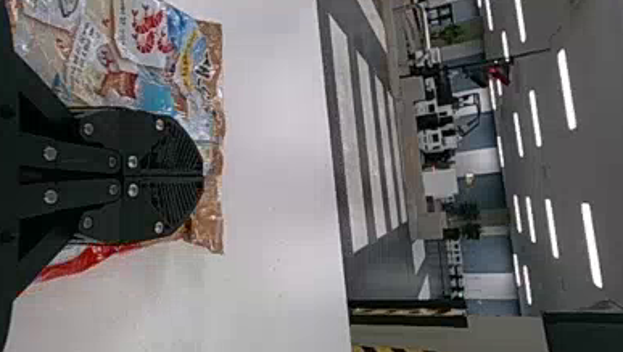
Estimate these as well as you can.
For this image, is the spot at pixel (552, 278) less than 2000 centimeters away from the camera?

yes

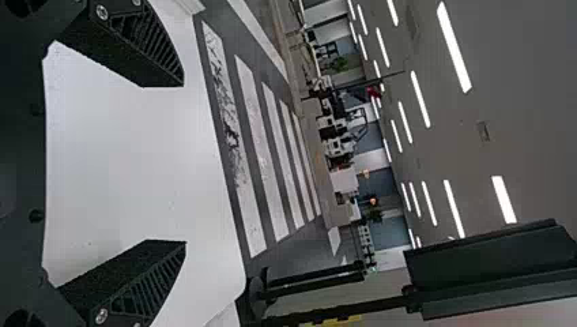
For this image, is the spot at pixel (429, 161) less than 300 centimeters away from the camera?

no

